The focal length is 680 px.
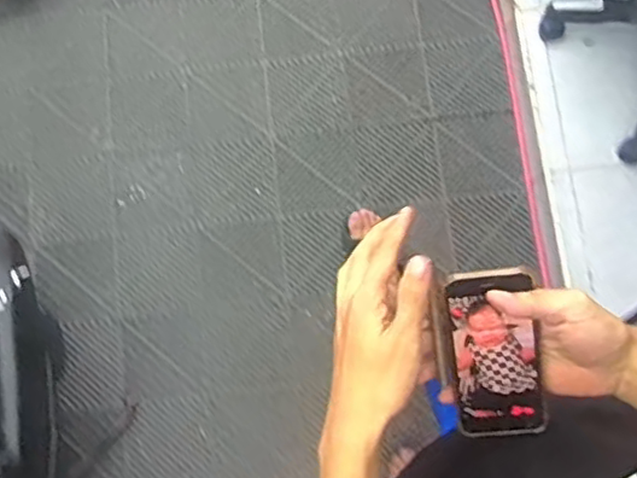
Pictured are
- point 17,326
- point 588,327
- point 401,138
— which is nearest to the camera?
point 588,327

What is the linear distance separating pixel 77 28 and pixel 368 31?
73.8cm

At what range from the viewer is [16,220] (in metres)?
1.627

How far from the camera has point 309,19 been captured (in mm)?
1724

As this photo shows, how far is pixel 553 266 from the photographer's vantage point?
60.09 inches

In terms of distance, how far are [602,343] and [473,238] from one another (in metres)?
1.144

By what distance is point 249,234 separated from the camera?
5.316 feet

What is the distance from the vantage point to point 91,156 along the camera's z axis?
5.448 feet

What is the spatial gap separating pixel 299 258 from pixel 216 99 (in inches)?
18.01

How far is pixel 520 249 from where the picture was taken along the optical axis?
5.279 ft

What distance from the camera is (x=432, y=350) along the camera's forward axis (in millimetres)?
524

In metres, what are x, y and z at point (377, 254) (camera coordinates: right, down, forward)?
(0.045, 0.012, 0.533)

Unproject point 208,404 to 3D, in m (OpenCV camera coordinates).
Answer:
(-0.249, 0.374, 1.549)

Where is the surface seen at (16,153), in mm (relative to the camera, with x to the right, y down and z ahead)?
(-749, -211, 1680)

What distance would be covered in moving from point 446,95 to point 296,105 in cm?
37.1

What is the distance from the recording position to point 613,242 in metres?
1.497

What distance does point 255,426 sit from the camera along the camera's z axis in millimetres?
1534

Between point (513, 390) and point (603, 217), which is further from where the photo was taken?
point (603, 217)

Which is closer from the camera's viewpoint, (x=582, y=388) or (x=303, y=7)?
(x=582, y=388)

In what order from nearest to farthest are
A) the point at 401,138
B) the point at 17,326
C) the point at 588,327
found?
the point at 588,327 < the point at 17,326 < the point at 401,138

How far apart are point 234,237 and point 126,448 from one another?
53.0 cm

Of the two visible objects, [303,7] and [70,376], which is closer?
[70,376]

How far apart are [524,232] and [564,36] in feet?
1.502
